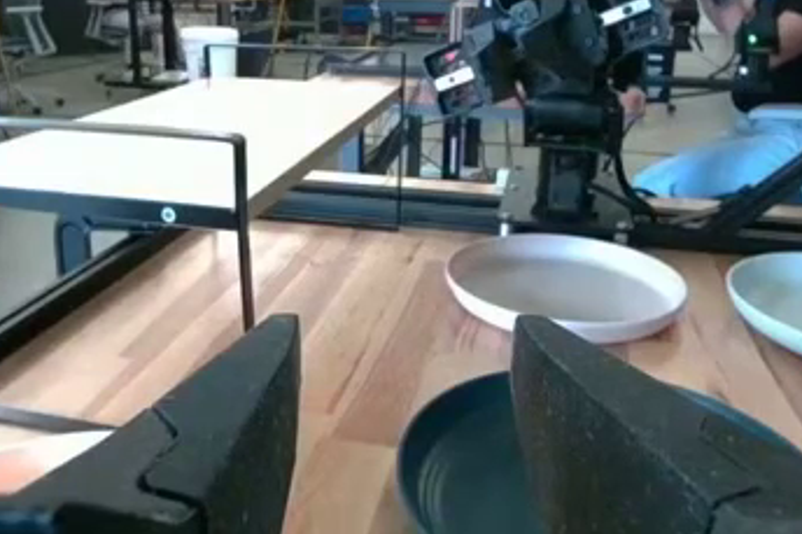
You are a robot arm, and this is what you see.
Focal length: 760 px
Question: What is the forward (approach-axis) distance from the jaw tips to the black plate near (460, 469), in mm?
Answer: Around 221 mm to go.

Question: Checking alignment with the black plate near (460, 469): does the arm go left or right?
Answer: Right, no doubt.

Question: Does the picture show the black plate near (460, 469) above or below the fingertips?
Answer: The black plate near (460, 469) appears below the fingertips in the picture.

